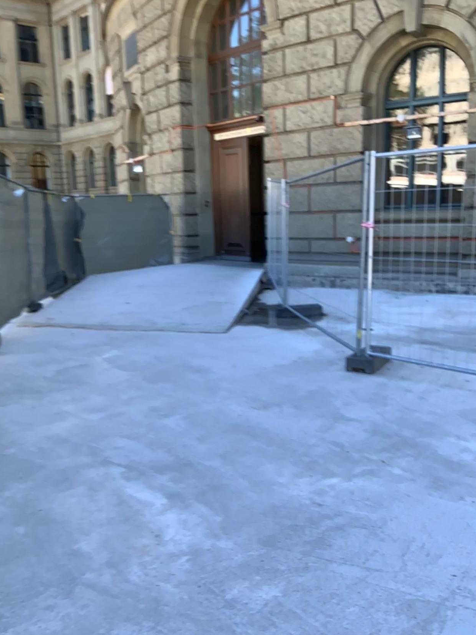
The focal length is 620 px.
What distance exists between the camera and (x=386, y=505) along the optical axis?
3031 mm

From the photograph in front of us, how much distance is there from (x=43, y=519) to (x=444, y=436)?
8.25 feet

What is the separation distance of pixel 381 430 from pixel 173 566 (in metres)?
2.04

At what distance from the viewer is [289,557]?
8.43ft

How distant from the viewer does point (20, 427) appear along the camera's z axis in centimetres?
421

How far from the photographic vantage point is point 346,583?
7.81 feet

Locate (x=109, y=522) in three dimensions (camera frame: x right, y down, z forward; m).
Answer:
(-0.60, 0.96, 2.88)

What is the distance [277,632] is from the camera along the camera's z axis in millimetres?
2101

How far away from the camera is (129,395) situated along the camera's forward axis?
194 inches

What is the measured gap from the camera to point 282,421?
4.32 m

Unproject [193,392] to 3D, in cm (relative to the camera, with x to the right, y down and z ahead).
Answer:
(-36, 61, 499)

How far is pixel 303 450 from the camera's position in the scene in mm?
3782

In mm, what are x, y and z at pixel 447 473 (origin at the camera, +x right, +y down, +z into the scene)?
(1164, 869, 3411)

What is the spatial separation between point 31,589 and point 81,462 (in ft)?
4.17

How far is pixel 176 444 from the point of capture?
3.88 metres
